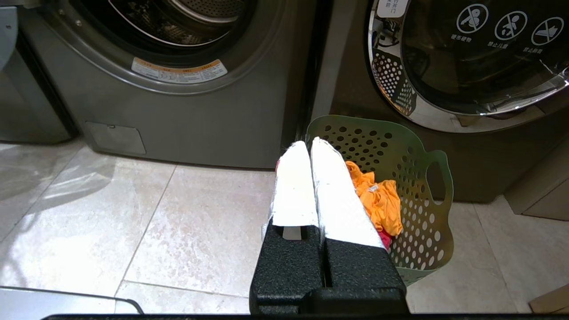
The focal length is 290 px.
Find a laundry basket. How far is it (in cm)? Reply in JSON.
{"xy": [376, 143], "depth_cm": 76.4}
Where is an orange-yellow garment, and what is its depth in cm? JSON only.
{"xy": [378, 196], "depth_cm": 71.2}
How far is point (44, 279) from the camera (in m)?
0.68
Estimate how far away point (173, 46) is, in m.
0.77
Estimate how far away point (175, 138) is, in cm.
87.1
